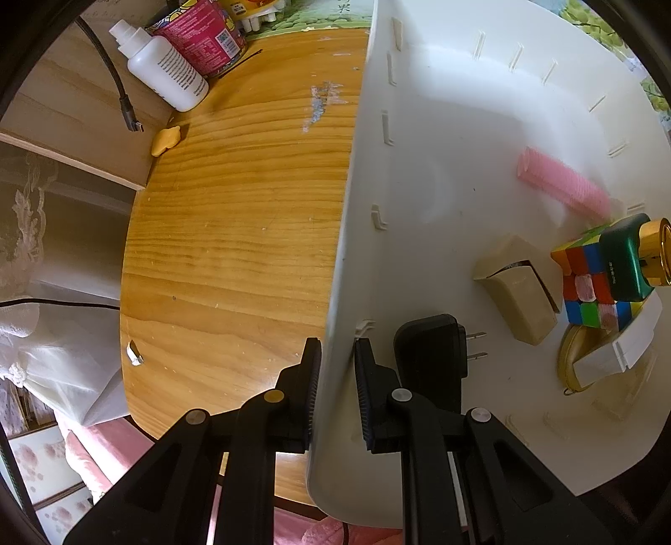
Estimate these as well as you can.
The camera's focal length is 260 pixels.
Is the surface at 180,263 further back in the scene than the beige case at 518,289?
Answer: Yes.
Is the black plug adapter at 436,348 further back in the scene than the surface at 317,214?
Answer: No.
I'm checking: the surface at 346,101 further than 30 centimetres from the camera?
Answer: No.
